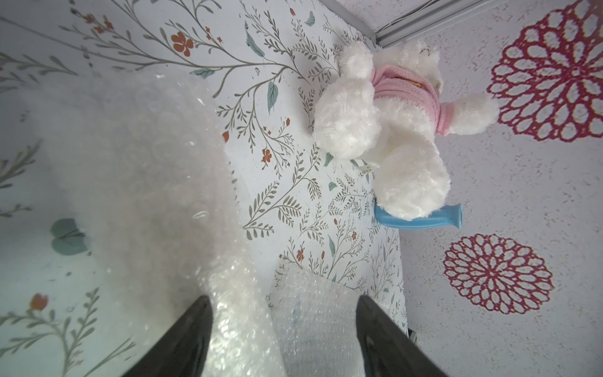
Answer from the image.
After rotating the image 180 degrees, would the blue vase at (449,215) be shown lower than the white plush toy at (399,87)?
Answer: No
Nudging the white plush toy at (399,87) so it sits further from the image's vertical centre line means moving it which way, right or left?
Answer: Right
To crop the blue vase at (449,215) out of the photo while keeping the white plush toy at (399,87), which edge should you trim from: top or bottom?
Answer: Bottom
